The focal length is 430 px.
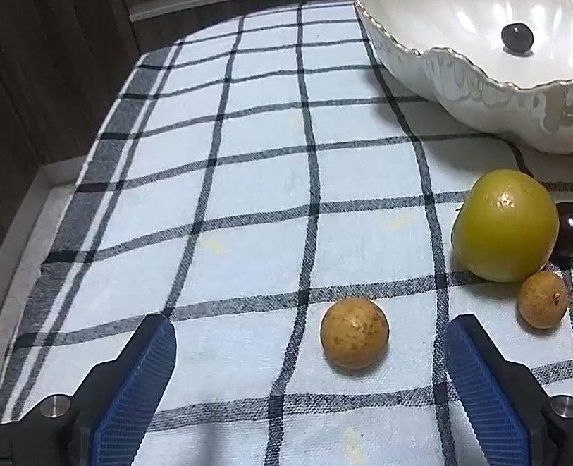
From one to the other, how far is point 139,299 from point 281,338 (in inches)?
2.80

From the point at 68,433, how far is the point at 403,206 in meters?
0.184

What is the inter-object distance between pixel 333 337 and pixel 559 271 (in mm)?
111

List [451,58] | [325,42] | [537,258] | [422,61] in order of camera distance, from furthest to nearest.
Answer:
1. [325,42]
2. [422,61]
3. [451,58]
4. [537,258]

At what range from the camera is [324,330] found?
155 mm

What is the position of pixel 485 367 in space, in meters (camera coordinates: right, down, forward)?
(0.044, 0.031, 0.087)

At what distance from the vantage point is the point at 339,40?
0.361 meters

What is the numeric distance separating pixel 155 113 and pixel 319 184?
151 mm

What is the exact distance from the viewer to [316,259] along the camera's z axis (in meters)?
0.198

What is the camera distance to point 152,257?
21.1cm

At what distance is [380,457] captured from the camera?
13.1 centimetres

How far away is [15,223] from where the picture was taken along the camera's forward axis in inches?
35.11

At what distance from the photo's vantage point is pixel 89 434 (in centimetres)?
6.9

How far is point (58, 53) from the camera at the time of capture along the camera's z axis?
2.634ft

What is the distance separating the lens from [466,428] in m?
0.133

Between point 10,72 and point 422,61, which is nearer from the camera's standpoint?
point 422,61

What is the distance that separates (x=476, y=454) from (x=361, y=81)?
0.262 m

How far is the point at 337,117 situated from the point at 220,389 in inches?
7.43

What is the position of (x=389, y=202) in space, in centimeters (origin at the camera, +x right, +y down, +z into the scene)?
(5.2, -1.5, 21.7)

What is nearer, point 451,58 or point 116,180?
point 451,58

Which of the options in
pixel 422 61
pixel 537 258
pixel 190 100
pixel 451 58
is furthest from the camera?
pixel 190 100

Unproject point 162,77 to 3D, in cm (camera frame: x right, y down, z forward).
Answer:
(-10.9, -13.3, 35.0)

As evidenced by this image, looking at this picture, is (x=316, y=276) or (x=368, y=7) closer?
(x=316, y=276)
